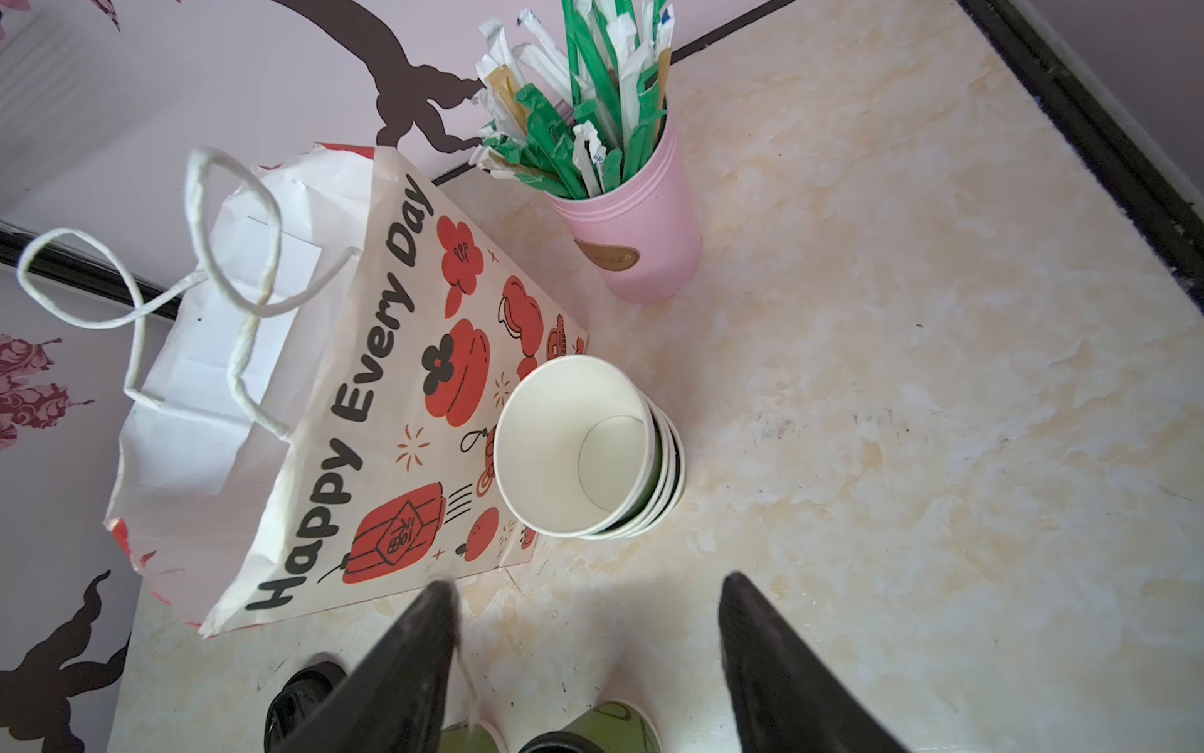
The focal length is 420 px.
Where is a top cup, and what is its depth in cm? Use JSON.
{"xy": [574, 440], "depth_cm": 29.6}
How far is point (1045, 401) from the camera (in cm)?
28.1
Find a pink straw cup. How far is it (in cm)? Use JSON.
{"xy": [633, 228], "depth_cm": 31.0}
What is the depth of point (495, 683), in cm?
36.4
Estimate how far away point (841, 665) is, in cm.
28.2
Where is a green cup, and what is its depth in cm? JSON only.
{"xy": [612, 728], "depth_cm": 26.8}
